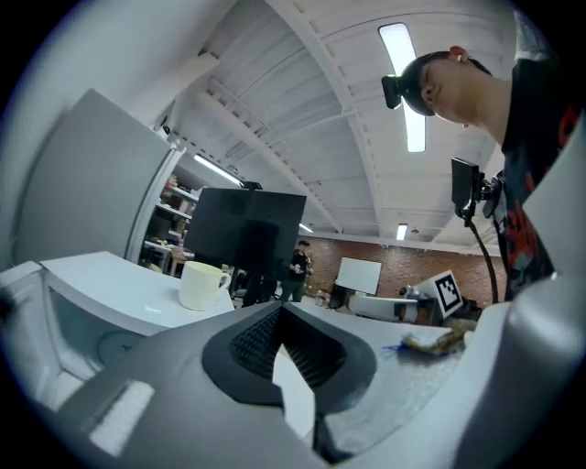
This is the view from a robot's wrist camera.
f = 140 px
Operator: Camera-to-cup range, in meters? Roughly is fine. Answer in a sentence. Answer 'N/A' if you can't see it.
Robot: The depth is 0.2 m.
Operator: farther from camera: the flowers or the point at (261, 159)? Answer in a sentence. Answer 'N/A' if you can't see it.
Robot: N/A
